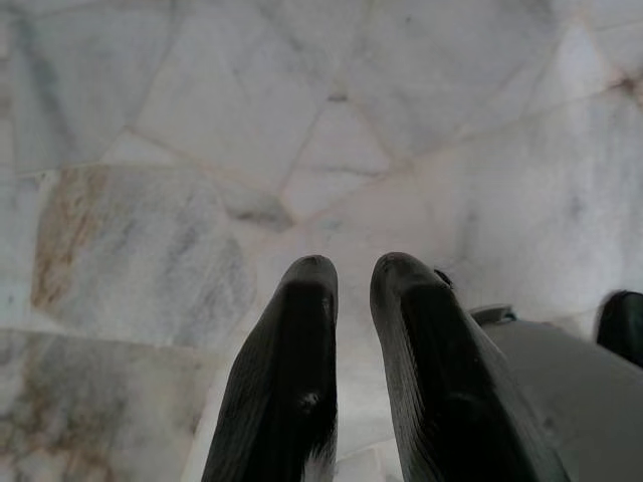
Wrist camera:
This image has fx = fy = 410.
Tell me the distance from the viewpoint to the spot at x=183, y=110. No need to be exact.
791 millimetres
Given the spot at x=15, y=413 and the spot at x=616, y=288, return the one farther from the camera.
the spot at x=15, y=413
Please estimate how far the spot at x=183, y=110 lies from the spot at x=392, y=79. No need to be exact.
402 millimetres
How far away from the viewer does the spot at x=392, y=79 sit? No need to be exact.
710 millimetres
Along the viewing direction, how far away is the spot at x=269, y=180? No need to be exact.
731 millimetres
